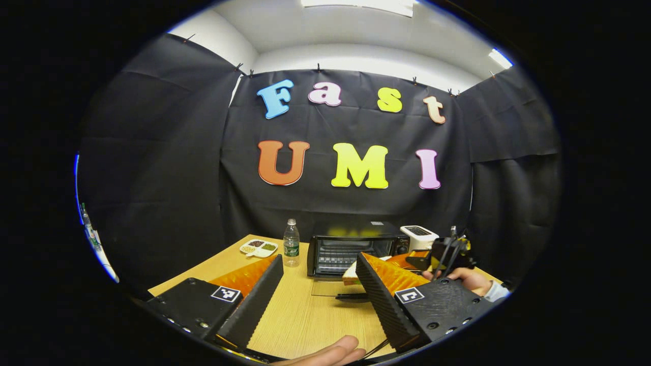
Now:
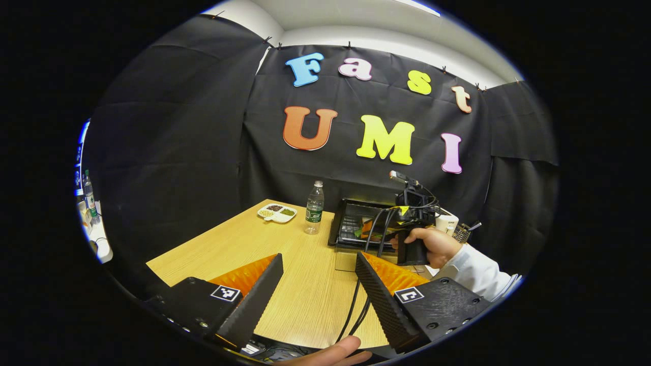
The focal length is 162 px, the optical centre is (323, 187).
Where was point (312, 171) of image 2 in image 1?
[290, 205]
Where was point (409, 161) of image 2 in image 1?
[385, 185]
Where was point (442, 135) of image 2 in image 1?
[417, 152]
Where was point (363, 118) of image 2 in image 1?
[335, 146]
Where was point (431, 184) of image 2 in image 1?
[410, 204]
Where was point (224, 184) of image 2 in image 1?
[207, 220]
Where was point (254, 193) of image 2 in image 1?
[236, 230]
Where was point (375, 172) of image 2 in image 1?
[351, 199]
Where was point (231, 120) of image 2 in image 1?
[208, 157]
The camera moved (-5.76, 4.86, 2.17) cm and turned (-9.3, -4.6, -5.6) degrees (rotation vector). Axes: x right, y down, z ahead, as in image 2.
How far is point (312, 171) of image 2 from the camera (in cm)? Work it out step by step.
In image 1: (290, 205)
Lens distortion: small
Corrected for the turn = (290, 205) rotated by (9.3, 4.6, 5.6) degrees = (303, 176)
Parallax in x = 303 - 312 = -9 px, too small to triangulate
Depth ≈ 90.4 cm
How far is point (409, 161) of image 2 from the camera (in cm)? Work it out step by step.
In image 1: (385, 185)
Lens distortion: too large to triangulate
Depth ≈ 85.5 cm
